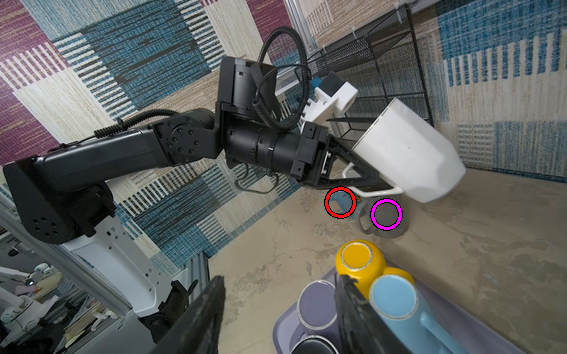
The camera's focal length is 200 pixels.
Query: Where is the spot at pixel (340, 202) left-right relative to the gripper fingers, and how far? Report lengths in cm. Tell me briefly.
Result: About 15.9 centimeters right, I think.
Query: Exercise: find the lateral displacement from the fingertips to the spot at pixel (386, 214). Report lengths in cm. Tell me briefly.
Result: Probably 22.4 centimeters right.
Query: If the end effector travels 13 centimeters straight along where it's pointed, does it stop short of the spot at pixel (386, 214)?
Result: yep
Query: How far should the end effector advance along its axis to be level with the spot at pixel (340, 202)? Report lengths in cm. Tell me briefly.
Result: 36.2 centimeters along the approach axis.
